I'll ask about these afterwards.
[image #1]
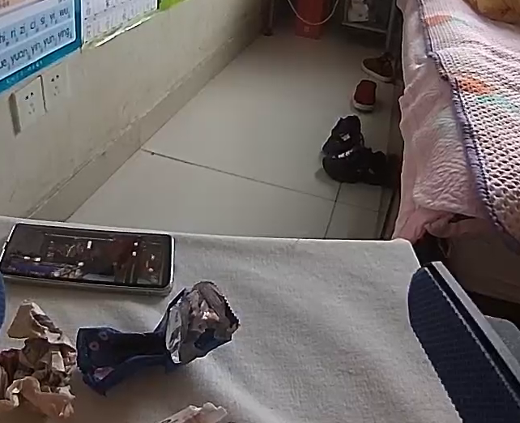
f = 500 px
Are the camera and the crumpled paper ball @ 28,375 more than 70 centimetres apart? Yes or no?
no

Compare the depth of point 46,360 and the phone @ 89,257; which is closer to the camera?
point 46,360

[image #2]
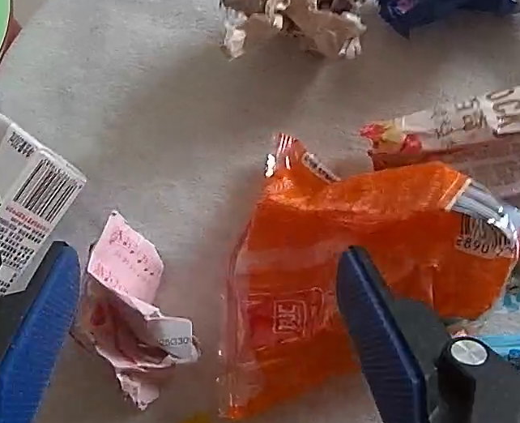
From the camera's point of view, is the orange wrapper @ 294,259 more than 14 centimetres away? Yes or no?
yes

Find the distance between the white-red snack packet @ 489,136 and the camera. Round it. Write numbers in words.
eighteen centimetres

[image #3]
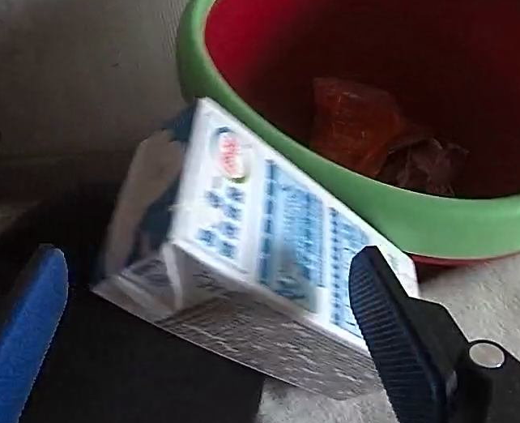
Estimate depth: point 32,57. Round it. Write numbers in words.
fifty-one centimetres

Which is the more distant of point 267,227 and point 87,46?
point 87,46

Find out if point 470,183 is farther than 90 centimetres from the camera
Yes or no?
no

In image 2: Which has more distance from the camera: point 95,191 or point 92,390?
point 95,191

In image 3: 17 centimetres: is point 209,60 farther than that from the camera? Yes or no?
yes

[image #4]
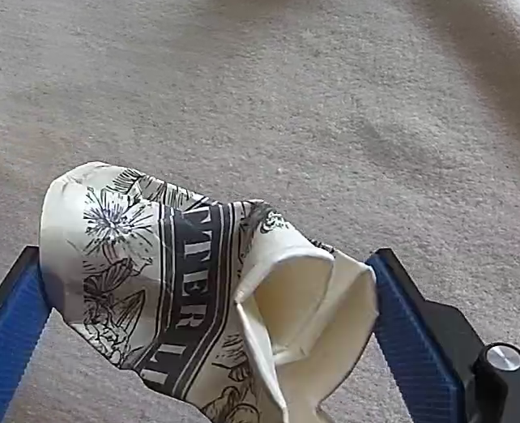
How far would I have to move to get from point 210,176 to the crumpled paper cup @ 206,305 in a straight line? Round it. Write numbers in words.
nine centimetres

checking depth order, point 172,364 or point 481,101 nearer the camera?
point 172,364

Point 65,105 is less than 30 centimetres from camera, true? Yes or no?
yes

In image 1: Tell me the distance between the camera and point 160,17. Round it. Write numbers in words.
one hundred thirty-six centimetres

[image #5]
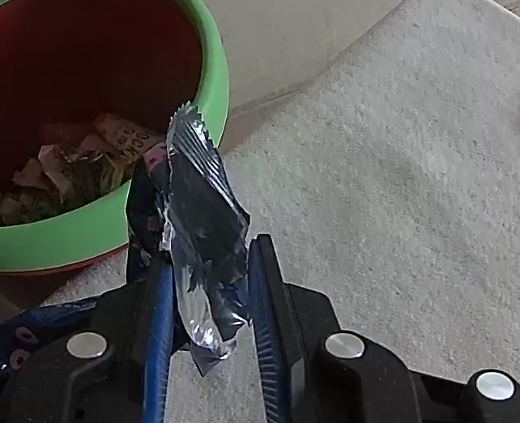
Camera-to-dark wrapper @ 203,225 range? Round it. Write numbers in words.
thirteen centimetres

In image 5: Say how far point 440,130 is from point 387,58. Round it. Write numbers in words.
six centimetres

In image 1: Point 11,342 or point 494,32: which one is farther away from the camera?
point 494,32

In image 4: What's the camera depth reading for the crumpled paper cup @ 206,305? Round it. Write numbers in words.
eleven centimetres

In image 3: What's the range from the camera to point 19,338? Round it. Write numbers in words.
nine centimetres

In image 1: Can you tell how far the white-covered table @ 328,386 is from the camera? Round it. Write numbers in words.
thirty-eight centimetres

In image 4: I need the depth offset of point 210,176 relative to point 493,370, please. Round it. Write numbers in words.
twelve centimetres

